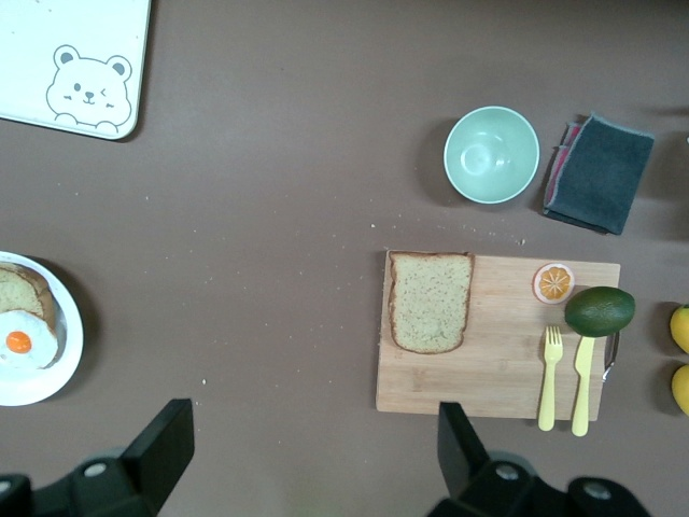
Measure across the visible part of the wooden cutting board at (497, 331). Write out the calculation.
Physical size ≈ 23.4 cm
Edge pixels: (493, 416), (502, 257)
Size in the image = √((502 - 493)² + (416 - 257)²) = 159 px
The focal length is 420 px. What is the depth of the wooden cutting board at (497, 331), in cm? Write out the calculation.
Depth = focal length · physical size / size in the image = 420 · 23.4 / 159 = 61.8 cm
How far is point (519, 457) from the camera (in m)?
0.630
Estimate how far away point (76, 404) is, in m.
0.630
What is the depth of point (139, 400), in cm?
62.7
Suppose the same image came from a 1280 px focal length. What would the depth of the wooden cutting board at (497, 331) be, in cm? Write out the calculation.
Depth = focal length · physical size / size in the image = 1280 · 23.4 / 159 = 188.4 cm
